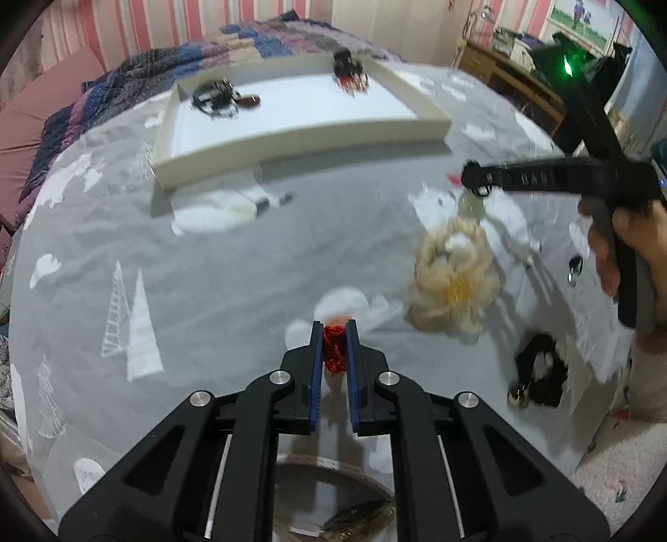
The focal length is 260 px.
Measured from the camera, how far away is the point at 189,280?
0.17m

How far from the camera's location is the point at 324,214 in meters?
0.20

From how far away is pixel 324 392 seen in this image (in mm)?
143

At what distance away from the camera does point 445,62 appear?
6.818 ft

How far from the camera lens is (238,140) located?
192mm

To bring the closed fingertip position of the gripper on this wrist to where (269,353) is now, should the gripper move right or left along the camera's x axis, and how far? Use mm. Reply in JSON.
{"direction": "left", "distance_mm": 39}

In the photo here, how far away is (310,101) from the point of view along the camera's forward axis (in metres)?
0.29

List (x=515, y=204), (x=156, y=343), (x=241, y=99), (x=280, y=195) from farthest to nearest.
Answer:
(x=241, y=99) > (x=515, y=204) > (x=280, y=195) > (x=156, y=343)

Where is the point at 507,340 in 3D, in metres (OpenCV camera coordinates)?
(0.139, 0.059, 0.166)

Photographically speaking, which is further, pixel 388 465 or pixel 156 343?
pixel 156 343

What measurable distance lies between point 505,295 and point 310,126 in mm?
227

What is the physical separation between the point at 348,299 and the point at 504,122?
476mm

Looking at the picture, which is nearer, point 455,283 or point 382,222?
point 455,283

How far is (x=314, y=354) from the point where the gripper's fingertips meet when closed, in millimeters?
42

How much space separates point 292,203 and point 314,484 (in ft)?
0.67

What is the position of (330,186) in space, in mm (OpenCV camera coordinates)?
(-2, -69, 218)

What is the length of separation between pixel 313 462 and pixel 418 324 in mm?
111

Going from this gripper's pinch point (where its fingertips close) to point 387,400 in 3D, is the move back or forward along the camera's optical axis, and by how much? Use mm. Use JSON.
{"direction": "back", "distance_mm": 64}

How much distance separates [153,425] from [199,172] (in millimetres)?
211

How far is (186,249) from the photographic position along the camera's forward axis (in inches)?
6.97

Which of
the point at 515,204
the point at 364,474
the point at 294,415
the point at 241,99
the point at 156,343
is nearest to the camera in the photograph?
the point at 294,415

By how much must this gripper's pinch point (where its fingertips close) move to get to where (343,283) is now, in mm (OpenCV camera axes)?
(7, -23, 46)

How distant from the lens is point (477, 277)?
0.16 metres

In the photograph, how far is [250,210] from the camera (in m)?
0.20

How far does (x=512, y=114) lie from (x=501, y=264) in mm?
466

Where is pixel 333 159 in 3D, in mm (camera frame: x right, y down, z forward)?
(0, -104, 236)

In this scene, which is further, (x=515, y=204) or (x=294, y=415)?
(x=515, y=204)
